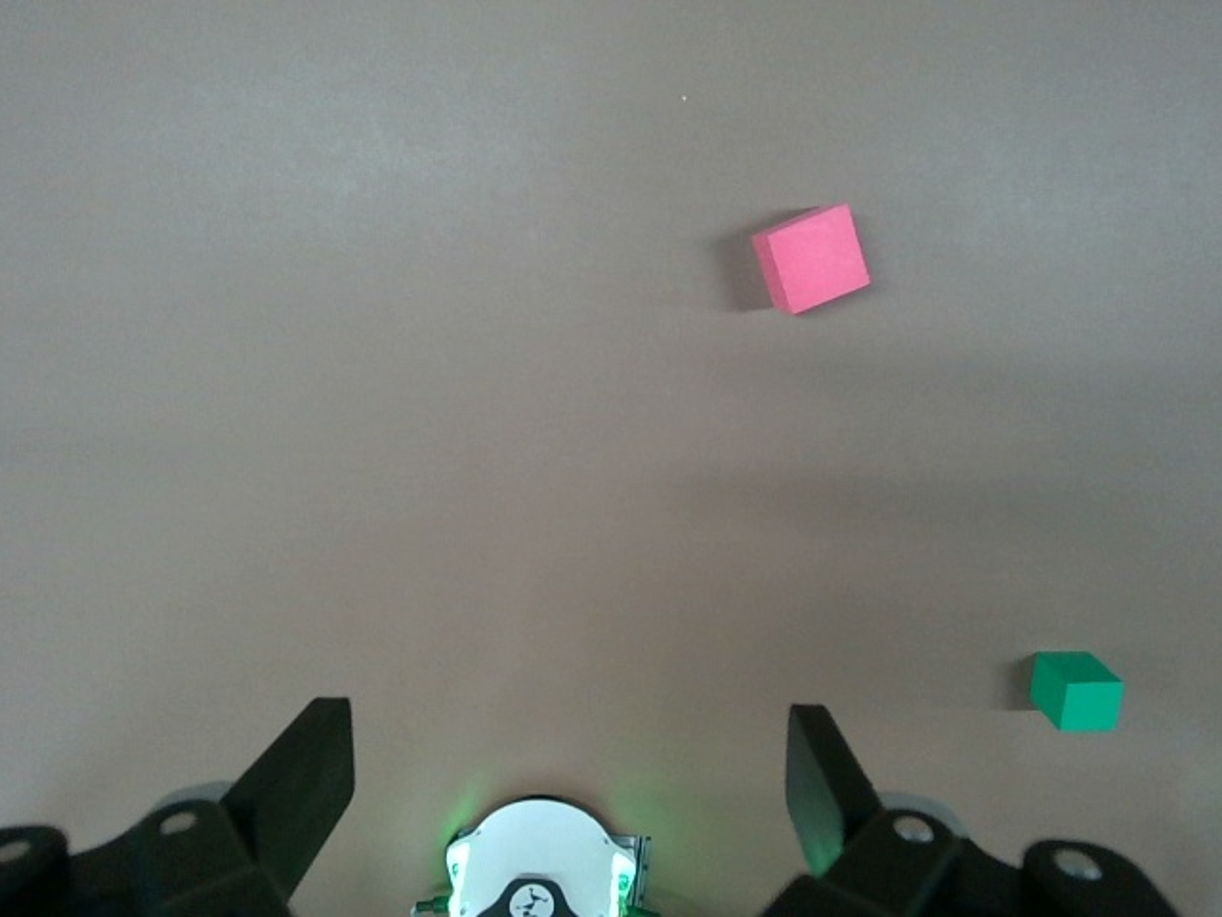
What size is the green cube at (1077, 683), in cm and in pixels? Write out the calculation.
True size: about 6.9 cm
Endpoints: (1077, 652), (1077, 730)
Size in pixels = 730 - 652 = 78 px
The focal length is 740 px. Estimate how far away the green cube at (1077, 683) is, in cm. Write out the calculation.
Depth = focal length * true size / size in pixels = 740 * 6.9 / 78 = 65.5 cm
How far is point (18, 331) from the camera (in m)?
0.589
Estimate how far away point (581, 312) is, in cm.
58.7
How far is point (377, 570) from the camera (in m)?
0.651
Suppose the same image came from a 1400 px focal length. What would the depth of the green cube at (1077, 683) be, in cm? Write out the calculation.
Depth = focal length * true size / size in pixels = 1400 * 6.9 / 78 = 123.8 cm
